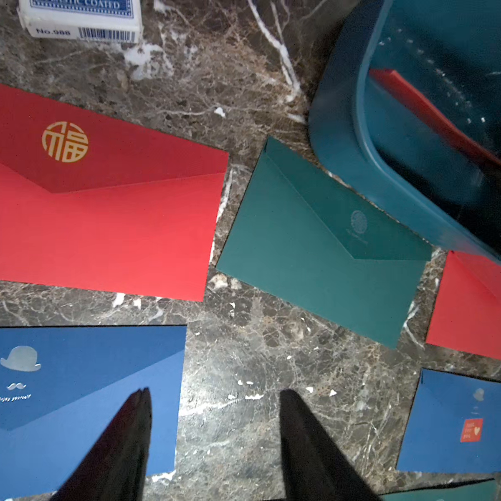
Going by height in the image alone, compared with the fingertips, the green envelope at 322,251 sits higher.
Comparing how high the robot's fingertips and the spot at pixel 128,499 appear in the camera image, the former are higher.
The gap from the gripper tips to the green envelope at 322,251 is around 7.6 inches.
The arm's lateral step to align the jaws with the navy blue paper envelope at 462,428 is 12.1 inches right.
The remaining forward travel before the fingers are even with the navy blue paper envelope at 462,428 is 5.7 inches.
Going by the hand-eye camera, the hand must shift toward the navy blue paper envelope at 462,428 down.
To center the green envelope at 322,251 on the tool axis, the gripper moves 4.1 inches right and 1.3 inches down.
